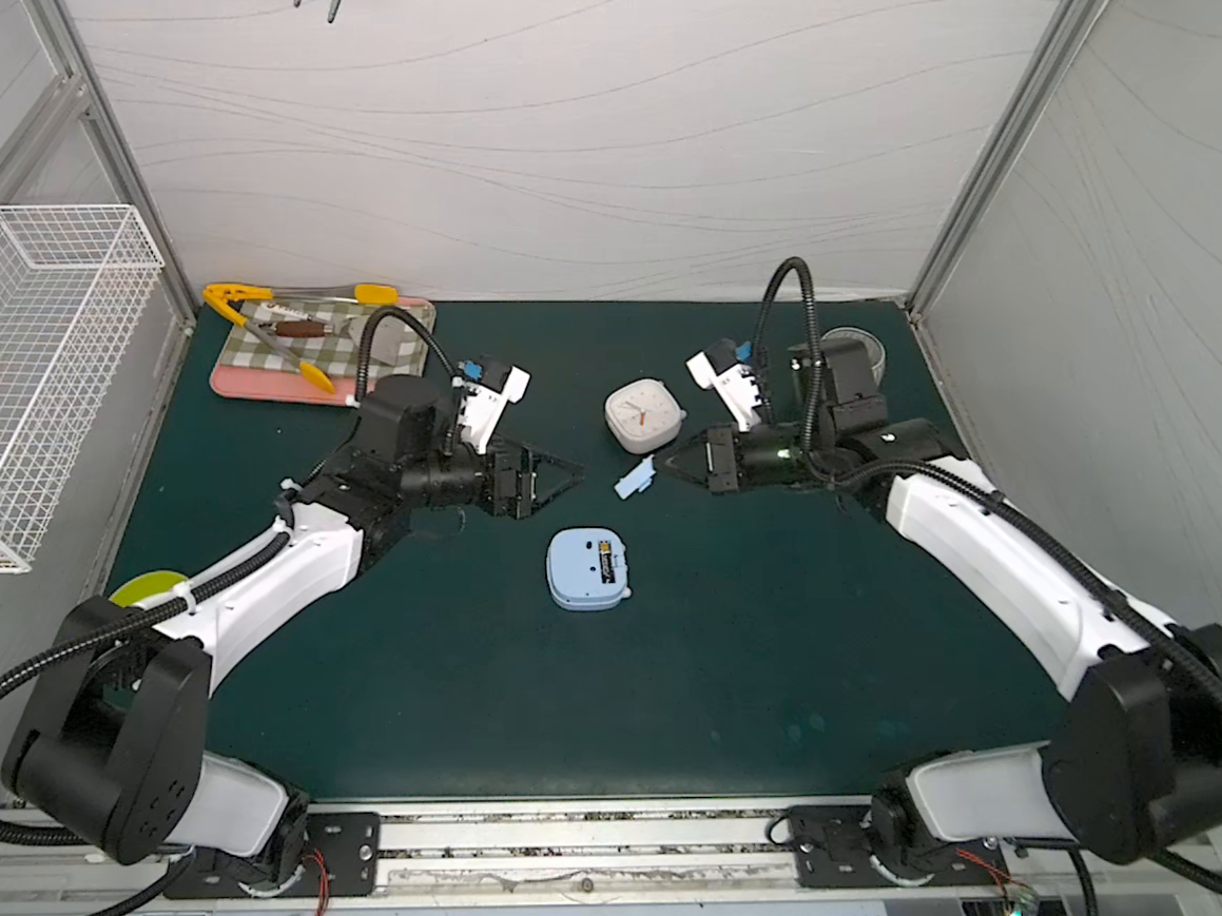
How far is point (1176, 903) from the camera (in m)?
0.735
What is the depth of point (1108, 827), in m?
0.445
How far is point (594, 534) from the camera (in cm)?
93.8
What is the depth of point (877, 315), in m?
1.262
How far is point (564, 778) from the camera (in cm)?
79.6
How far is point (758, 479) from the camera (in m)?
0.725
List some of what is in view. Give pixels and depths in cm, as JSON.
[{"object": "white alarm clock back up", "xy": [645, 413], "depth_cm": 106.3}]
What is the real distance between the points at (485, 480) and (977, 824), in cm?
47.8
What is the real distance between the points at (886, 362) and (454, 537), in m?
0.689
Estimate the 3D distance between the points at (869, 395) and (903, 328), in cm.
66.5
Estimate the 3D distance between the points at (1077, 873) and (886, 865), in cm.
17.5
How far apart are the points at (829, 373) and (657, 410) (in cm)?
42.6
